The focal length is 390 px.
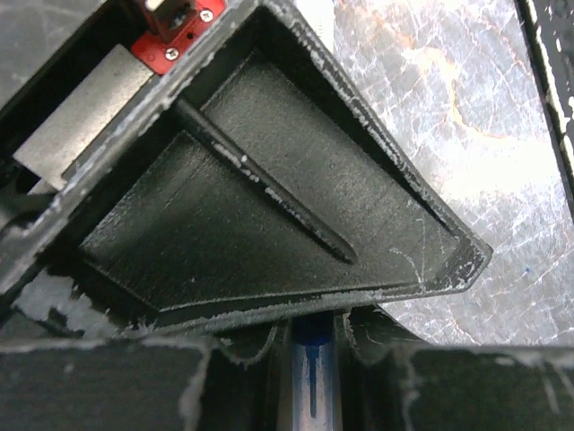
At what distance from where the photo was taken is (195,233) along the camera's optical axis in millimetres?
77

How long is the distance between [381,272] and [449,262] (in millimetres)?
18

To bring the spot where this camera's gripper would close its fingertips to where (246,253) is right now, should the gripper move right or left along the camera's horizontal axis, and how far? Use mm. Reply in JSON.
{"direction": "left", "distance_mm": 19}

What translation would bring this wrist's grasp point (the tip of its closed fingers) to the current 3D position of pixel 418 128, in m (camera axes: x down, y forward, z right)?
(-0.074, 0.092, 0.073)

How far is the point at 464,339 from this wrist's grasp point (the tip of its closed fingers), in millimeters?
180

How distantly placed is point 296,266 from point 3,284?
0.163 ft

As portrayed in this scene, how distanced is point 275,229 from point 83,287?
0.04 meters

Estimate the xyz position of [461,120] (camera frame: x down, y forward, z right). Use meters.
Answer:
(-0.059, 0.233, 0.109)

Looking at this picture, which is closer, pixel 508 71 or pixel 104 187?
pixel 104 187

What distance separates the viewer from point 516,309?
253 millimetres

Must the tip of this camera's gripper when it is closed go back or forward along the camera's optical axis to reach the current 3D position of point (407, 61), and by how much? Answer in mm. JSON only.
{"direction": "forward", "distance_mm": 84}

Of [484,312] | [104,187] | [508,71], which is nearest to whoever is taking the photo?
[104,187]

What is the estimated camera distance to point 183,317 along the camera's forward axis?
7.7 centimetres

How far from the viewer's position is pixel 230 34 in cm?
6.1

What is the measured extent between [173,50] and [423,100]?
19.9 cm

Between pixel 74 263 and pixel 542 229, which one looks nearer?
pixel 74 263

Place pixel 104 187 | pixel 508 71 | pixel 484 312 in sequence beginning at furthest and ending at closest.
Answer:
pixel 484 312, pixel 508 71, pixel 104 187

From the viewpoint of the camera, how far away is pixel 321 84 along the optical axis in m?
0.07

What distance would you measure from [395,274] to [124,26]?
0.07 m

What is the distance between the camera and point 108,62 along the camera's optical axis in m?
0.07

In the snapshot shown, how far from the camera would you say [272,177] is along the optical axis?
0.08 meters

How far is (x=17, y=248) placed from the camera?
0.06 m

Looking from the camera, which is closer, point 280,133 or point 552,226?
point 280,133

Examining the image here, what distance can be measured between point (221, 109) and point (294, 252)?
1.27 inches

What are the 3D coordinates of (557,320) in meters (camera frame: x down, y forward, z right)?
(0.071, 0.248, 0.185)

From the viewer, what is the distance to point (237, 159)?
0.07 metres

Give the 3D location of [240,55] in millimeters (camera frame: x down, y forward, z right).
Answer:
(-29, 71, -8)
